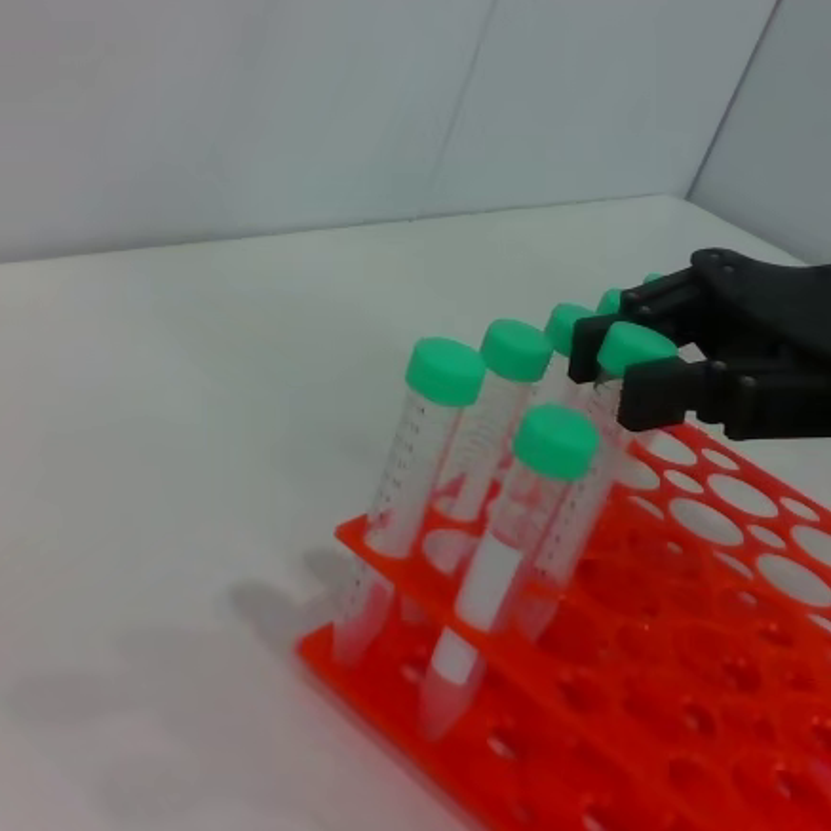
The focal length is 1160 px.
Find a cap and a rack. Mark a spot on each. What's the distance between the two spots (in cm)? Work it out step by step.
Cap: at (637, 347), depth: about 33.7 cm
Rack: at (767, 677), depth: about 36.1 cm
Difference across the image: about 11.1 cm
Depth difference = 36.1 - 33.7 = 2.4 cm
Total distance = sqrt(difference across the image^2 + depth difference^2) = sqrt(11.1^2 + 2.4^2) = 11.4 cm
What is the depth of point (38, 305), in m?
0.510
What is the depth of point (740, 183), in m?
1.017
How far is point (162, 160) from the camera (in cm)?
56.8
